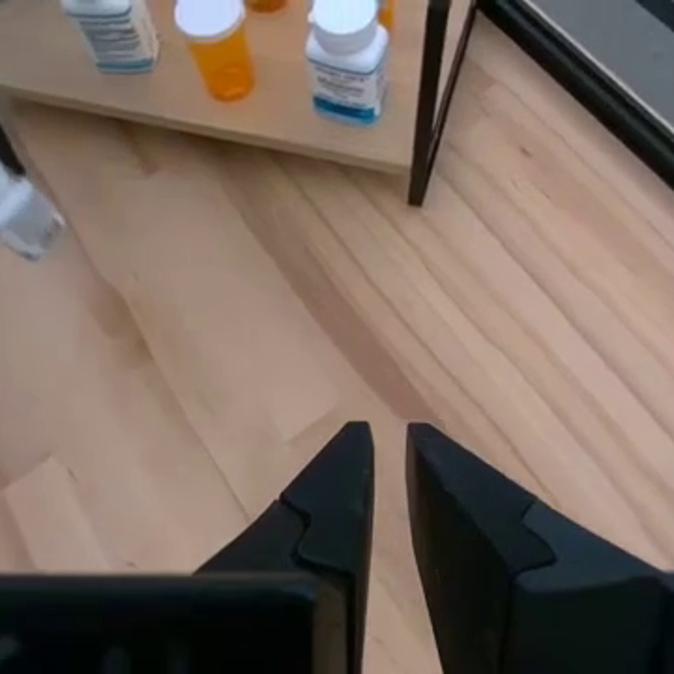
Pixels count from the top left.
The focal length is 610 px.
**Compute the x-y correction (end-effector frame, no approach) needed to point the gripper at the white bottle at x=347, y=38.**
Left: 0.1 in, up: 3.8 in

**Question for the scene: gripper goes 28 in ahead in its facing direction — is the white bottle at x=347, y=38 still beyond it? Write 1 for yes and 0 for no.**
0

